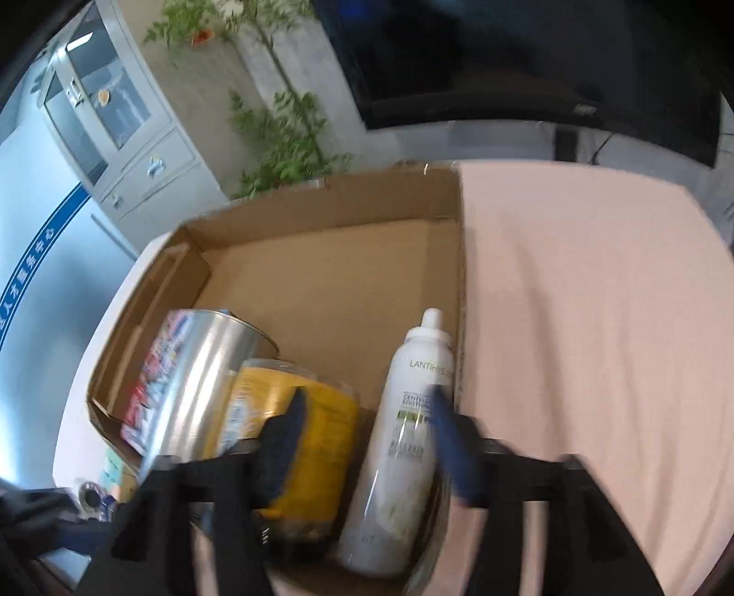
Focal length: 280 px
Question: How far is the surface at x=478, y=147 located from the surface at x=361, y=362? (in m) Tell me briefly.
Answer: My estimate is 0.888 m.

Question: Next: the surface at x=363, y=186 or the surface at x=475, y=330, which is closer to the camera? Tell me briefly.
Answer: It looks like the surface at x=475, y=330 is nearer.

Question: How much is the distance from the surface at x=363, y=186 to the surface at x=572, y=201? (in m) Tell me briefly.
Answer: They're about 0.273 m apart.

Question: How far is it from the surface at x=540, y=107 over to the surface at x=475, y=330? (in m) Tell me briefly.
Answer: Around 0.610 m.

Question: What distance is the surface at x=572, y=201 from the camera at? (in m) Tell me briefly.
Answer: Depth: 0.277 m.

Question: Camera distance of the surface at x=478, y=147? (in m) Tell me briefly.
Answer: 0.769 m from the camera.

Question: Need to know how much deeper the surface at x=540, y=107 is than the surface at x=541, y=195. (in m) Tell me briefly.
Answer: The surface at x=540, y=107 is 0.125 m farther back.

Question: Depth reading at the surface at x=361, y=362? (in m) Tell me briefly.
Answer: Depth: 0.231 m.

